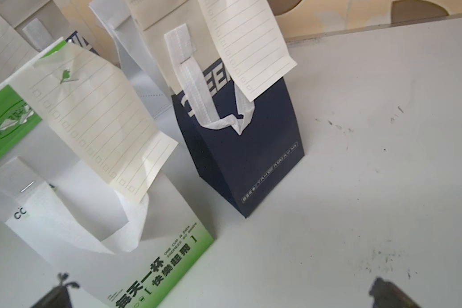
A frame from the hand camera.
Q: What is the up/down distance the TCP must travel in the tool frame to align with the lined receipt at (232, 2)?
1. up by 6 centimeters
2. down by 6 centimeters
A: 1
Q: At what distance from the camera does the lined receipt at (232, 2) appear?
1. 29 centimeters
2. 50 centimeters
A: 1
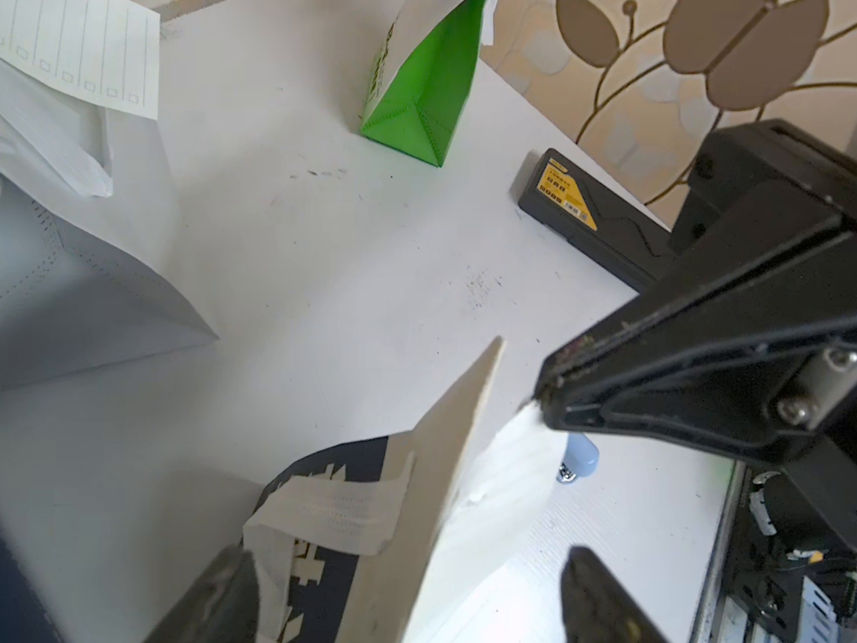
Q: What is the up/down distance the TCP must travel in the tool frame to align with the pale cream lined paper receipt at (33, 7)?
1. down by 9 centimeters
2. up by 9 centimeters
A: 2
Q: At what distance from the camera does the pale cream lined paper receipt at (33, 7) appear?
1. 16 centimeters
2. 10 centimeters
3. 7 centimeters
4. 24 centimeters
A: 4
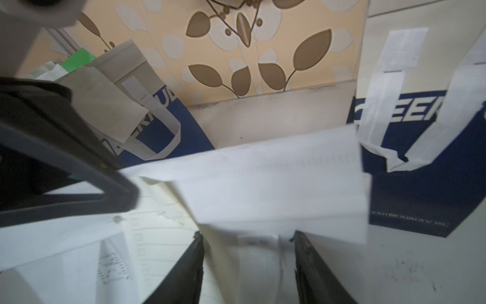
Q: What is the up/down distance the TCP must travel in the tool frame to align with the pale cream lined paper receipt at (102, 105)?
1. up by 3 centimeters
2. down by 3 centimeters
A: 1
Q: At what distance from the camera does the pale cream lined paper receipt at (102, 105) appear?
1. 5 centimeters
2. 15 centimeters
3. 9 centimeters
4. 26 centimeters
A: 4
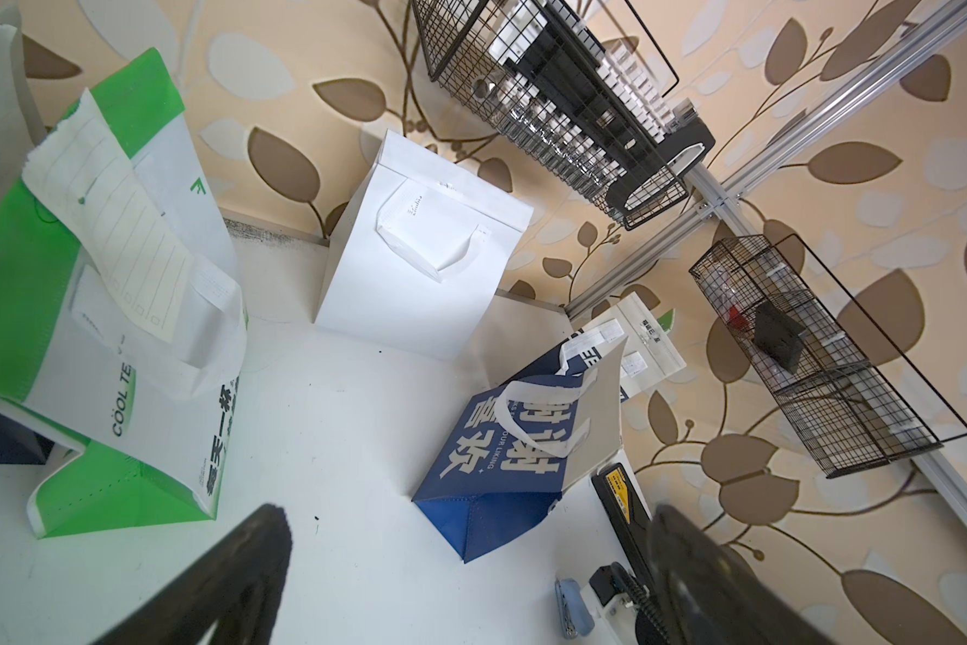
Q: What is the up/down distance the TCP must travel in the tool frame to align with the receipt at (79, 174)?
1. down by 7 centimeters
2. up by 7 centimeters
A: 2
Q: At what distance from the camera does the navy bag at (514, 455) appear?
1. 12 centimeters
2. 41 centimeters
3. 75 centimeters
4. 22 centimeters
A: 2
